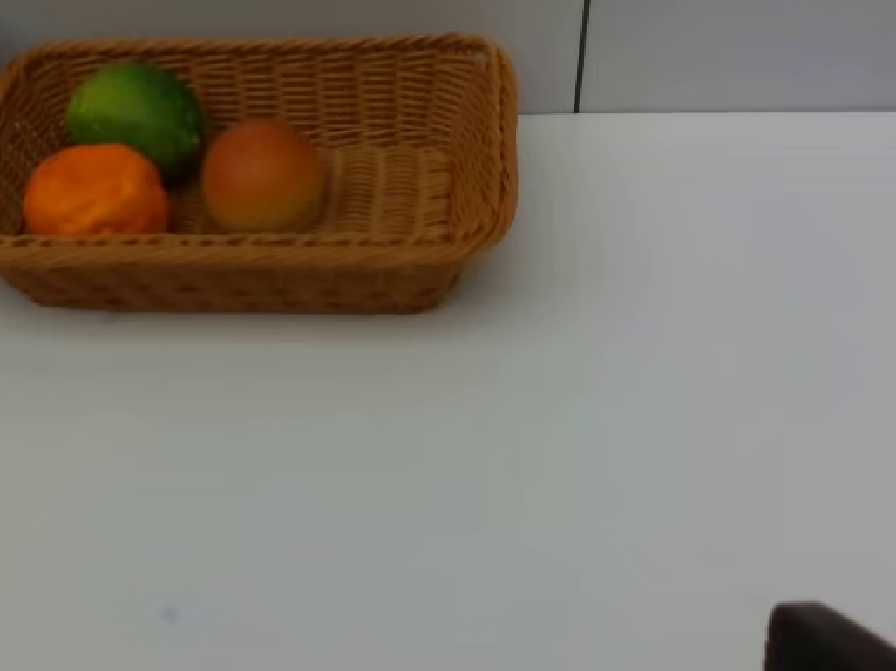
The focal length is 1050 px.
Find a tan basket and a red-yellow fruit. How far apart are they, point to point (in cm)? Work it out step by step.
Tan basket: at (410, 115), depth ~ 62.8 cm
Red-yellow fruit: at (262, 171), depth ~ 55.4 cm
Gap in the image plane ~ 9.7 cm
Depth gap = 62.8 - 55.4 = 7.4 cm
Distance = sqrt(gap in the image plane**2 + depth gap**2) = sqrt(9.7**2 + 7.4**2) = 12.2 cm
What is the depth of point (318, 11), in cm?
62.3
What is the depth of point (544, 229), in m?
0.59
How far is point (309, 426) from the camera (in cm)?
50.4
